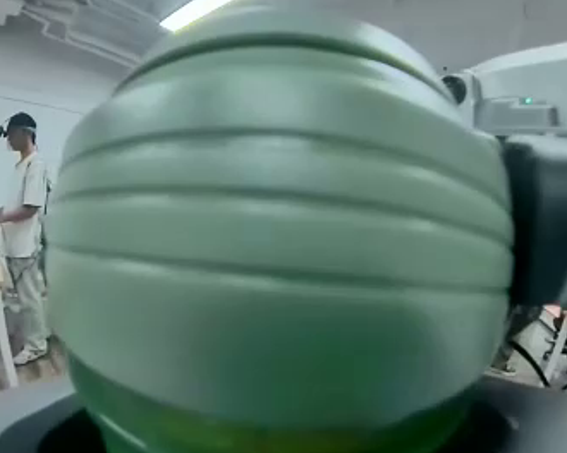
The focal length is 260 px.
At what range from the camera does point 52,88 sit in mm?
2079

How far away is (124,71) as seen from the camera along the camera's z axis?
2.78 metres

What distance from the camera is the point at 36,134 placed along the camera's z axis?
2.05m

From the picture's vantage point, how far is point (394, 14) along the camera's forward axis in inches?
99.63

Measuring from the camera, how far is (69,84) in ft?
7.33

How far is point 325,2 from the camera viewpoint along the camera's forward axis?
8.270ft

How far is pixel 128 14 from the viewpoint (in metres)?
2.13
